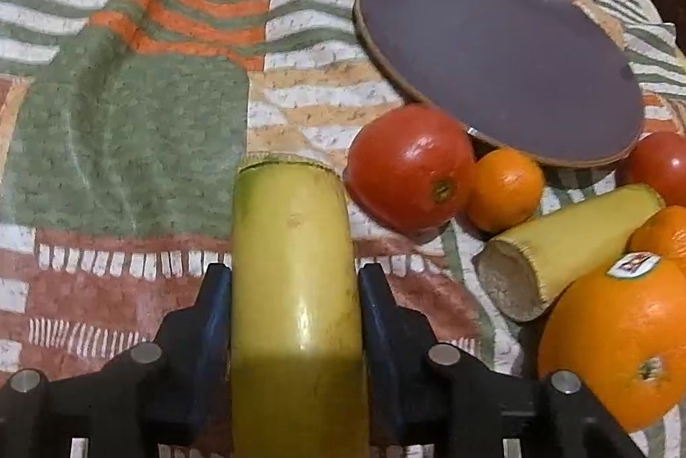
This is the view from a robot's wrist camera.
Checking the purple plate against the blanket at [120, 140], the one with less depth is the blanket.
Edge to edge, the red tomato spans 0.046 m.
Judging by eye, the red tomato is 0.131 m from the camera.
